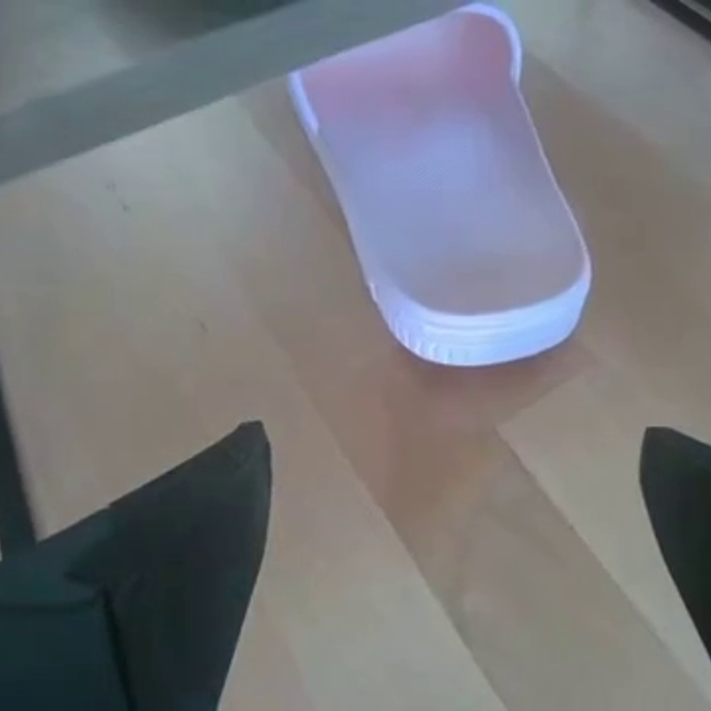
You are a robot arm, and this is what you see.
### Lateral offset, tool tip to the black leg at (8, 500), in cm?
14.9 centimeters to the left

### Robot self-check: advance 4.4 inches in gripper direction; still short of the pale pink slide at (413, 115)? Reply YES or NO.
YES

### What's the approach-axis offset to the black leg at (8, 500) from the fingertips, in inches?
3.6 inches

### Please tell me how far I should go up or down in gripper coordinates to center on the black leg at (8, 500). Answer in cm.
7.0 centimeters down

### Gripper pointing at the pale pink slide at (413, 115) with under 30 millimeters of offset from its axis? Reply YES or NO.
NO

